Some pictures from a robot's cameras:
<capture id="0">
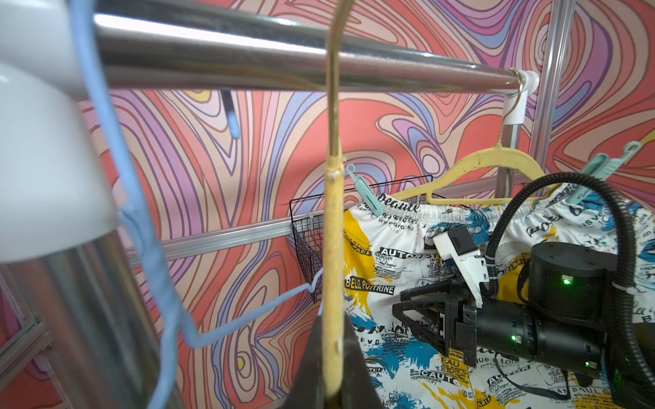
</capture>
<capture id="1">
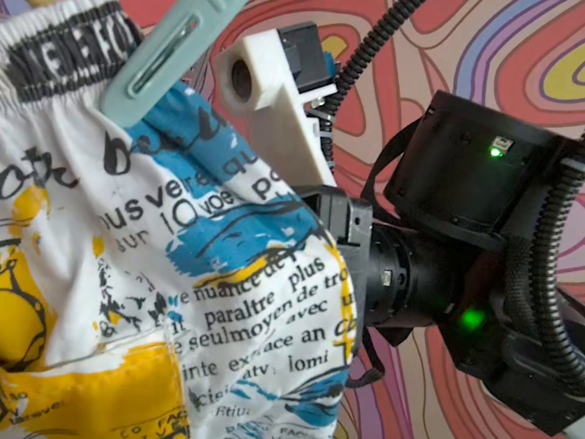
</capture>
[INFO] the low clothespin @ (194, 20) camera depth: 10.5 cm
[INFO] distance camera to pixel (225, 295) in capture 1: 11.9 cm
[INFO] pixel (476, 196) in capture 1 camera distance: 25.1 cm
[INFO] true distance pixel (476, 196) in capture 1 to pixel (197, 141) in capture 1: 17.9 cm
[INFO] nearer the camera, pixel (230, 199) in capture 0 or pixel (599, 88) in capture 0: pixel (230, 199) in capture 0
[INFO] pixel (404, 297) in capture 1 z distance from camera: 25.4 cm
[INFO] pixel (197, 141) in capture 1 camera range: 11.3 cm
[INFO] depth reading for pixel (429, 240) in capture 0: 31.7 cm
